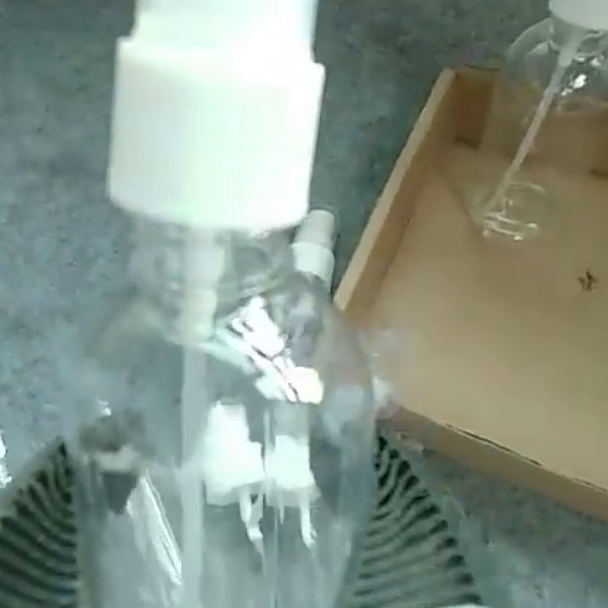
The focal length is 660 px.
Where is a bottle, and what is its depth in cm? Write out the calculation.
Location: (569, 65)
Opposite edges: (503, 64), (602, 105)
Size in pixels = sqrt((602 - 503)^2 + (105 - 64)^2) = 107 px
Actual size ≈ 3.5 cm
Distance = focal length * actual size / size in pixels = 660 * 3.5 / 107 = 21.6 cm
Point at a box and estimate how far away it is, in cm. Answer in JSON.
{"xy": [550, 371], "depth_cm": 25.4}
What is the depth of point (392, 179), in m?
0.26
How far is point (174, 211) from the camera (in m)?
0.09
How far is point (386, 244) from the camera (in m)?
0.27
